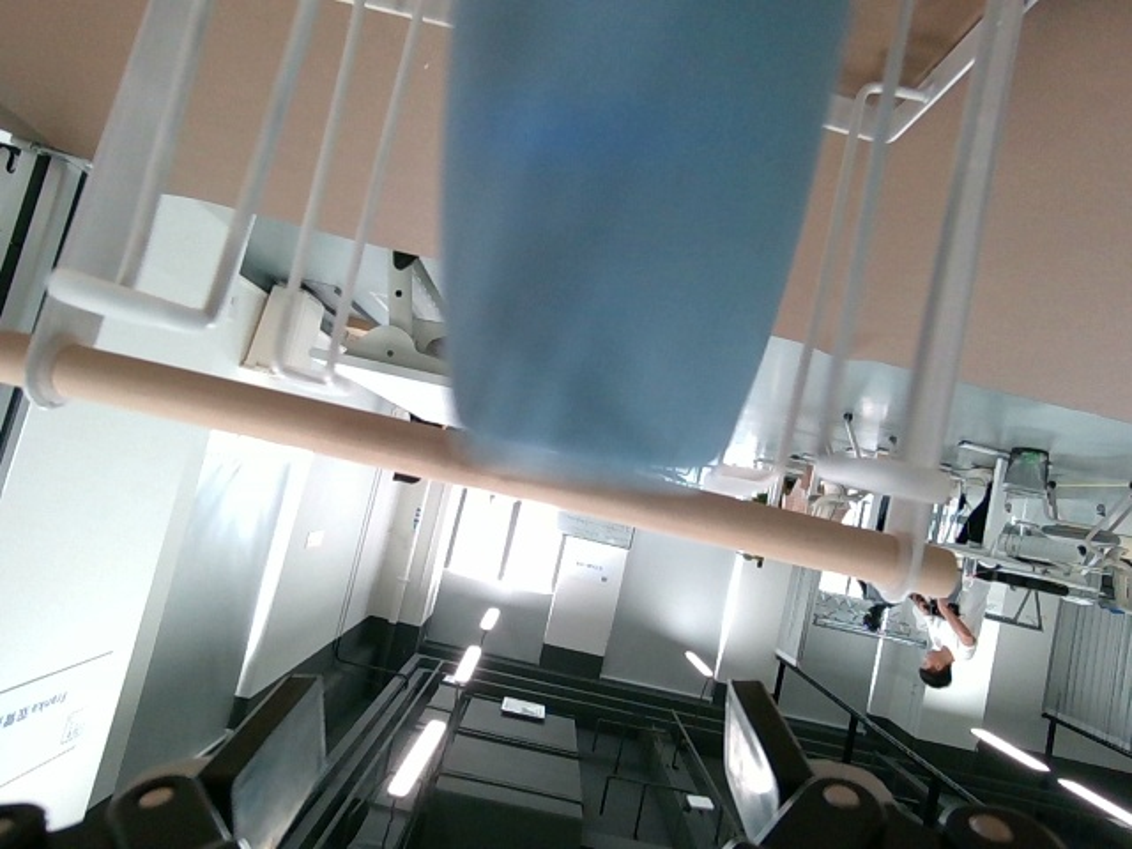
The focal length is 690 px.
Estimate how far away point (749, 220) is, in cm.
13.4
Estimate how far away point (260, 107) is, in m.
0.37
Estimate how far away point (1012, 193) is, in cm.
29.7
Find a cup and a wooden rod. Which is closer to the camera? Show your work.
Cup: pixel (619, 232), depth ≈ 13.2 cm
Wooden rod: pixel (232, 398), depth ≈ 16.8 cm
Comparison: 13.2 < 16.8
Closer: cup
